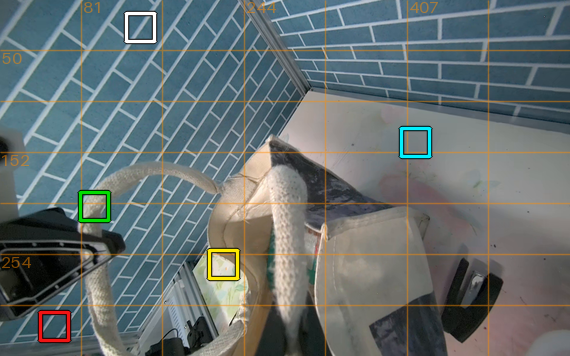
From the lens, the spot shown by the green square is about 6 inches away.
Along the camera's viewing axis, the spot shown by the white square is 18 inches out.
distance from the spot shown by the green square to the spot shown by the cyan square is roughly 20 inches
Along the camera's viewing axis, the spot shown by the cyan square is 17 inches out.
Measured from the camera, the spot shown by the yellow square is 24 inches away.
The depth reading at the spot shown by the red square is 21 inches.
